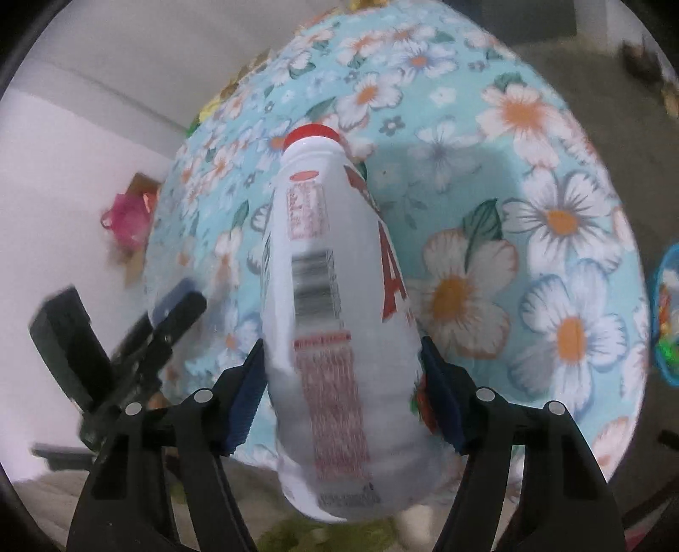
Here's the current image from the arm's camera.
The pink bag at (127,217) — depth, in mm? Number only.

859

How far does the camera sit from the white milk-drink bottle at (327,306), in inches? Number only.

3.5

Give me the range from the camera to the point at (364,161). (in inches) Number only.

5.5

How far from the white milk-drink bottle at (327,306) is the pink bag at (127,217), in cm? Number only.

128.7

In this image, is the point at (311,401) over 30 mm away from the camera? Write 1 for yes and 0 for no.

1

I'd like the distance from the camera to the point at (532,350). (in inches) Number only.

3.2

